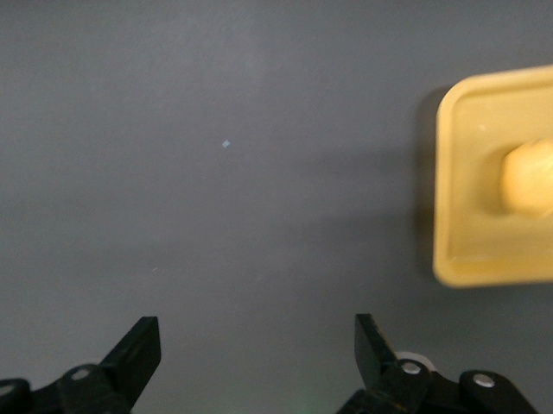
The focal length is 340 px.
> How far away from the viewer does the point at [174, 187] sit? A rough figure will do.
460 mm
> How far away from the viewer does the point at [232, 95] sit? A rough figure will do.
414 mm
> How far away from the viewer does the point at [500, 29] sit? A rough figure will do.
367 mm
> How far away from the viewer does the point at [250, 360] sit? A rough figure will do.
552 mm
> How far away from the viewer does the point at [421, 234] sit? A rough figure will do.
454 mm
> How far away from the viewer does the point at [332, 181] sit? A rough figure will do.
440 mm
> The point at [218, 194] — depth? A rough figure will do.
459 mm
